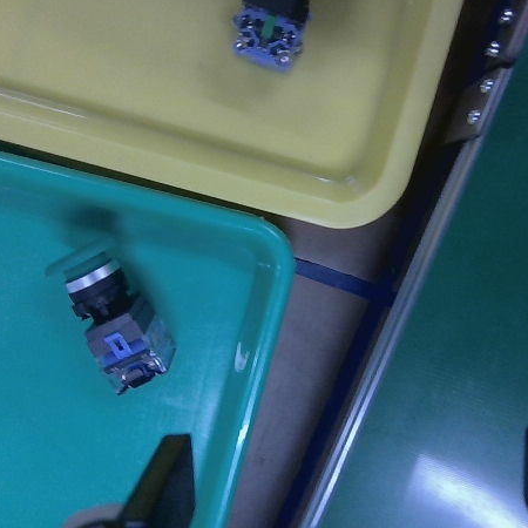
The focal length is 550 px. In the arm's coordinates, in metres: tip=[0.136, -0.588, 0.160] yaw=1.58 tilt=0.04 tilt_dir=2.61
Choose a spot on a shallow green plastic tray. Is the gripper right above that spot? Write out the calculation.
Shallow green plastic tray: pixel (39, 445)
Going straight down, the gripper lands at: (330, 322)
Gap right in the picture ~ -0.175 m
Gap up in the picture ~ -0.068 m
Picture right, in the arm's axes = (cos(yaw), sin(yaw)) = (cos(1.58), sin(1.58)) = (-0.009, 1.000)
Picture up, in the arm's axes = (-sin(yaw), cos(yaw)) = (-1.000, -0.009)
Move = gap right * picture right + gap up * picture up = -0.175 * (-0.009, 1.000) + (-0.068) * (-1.000, -0.009) = (0.070, -0.174) m
Goal = tip + move = (0.136, -0.588) + (0.070, -0.174) = (0.206, -0.762) m
Distance to move = sqrt(0.070**2 + (-0.174)**2) = 0.188 m
Lined up (within 0.02 m)? 0.188 >= 0.02, so no
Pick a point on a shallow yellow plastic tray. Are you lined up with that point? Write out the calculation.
Shallow yellow plastic tray: pixel (105, 65)
Going straight down, the gripper lands at: (330, 322)
Gap right in the picture ~ -0.120 m
Gap up in the picture ~ 0.148 m
Picture right, in the arm's axes = (cos(yaw), sin(yaw)) = (cos(1.58), sin(1.58)) = (-0.009, 1.000)
Picture up, in the arm's axes = (-sin(yaw), cos(yaw)) = (-1.000, -0.009)
Move = gap right * picture right + gap up * picture up = -0.120 * (-0.009, 1.000) + 0.148 * (-1.000, -0.009) = (-0.147, -0.121) m
Goal = tip + move = (0.136, -0.588) + (-0.147, -0.121) = (-0.011, -0.709) m
Distance to move = sqrt((-0.147)**2 + (-0.121)**2) = 0.190 m
Lined up (within 0.02 m)? 0.190 >= 0.02, so no
